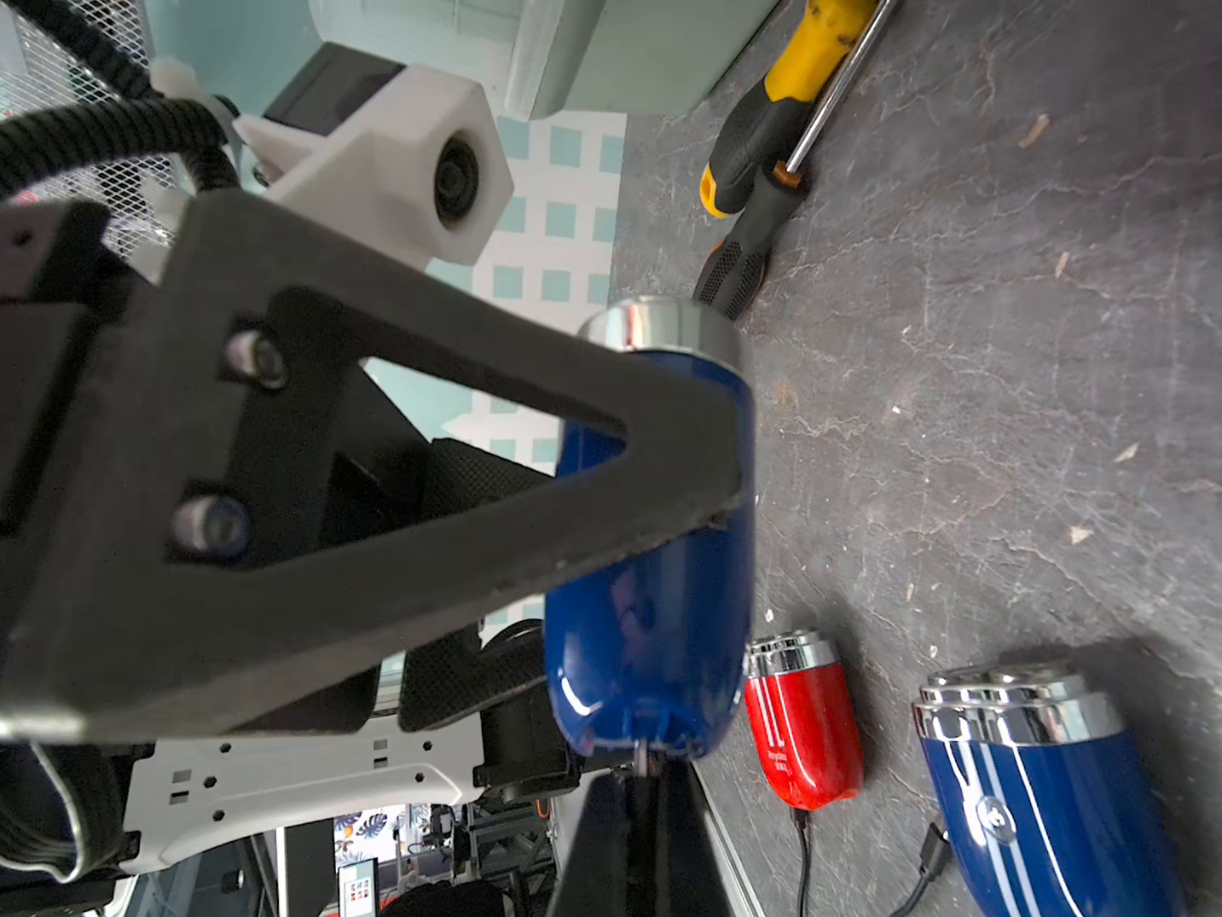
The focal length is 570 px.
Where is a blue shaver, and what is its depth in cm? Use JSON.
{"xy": [1063, 850], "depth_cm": 14.5}
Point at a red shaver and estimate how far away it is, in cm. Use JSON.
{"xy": [802, 716], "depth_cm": 24.6}
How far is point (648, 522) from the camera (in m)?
0.07
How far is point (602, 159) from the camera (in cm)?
56.6
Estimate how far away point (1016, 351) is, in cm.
18.0
